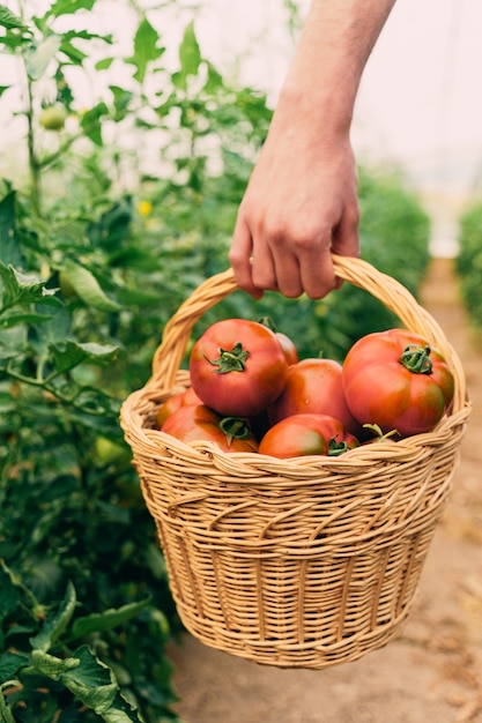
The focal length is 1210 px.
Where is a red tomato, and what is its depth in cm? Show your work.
Pixel: (397, 382)
Opposite edges: (348, 352), (444, 410)
Span in pixels = sqrt((444 - 348)^2 + (410 - 352)^2) = 112 px
True span: about 8.4 cm
Depth = focal length * true span / span in pixels = 1210 * 8.4 / 112 = 90.8 cm
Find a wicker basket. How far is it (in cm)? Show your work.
Pixel: (295, 513)
Opposite edges: (229, 270), (309, 665)
Span in pixels = sqrt((309 - 229)^2 + (665 - 270)^2) = 403 px
True span: about 29.8 cm
Depth = focal length * true span / span in pixels = 1210 * 29.8 / 403 = 89.5 cm
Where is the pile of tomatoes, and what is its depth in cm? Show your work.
Pixel: (306, 393)
Opposite edges: (158, 409), (452, 388)
Span in pixels = sqrt((452 - 158)^2 + (409 - 388)^2) = 295 px
True span: about 22.5 cm
Depth = focal length * true span / span in pixels = 1210 * 22.5 / 295 = 92.3 cm
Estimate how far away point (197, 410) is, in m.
0.935
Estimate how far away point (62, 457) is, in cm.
117.0
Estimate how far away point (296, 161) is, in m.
0.924
